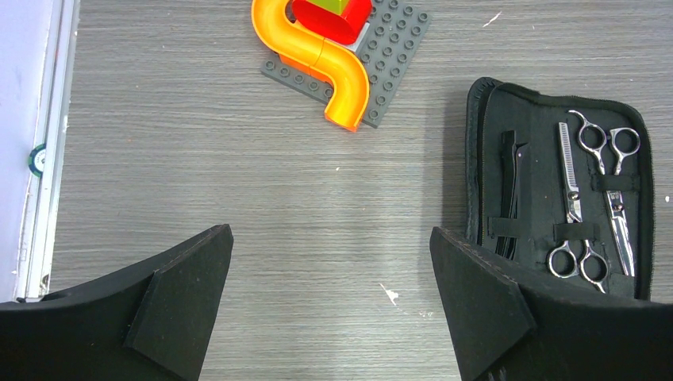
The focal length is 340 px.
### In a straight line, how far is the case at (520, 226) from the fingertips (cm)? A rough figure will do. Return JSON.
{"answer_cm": 22}

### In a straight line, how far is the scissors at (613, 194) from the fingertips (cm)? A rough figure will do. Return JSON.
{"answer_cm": 31}

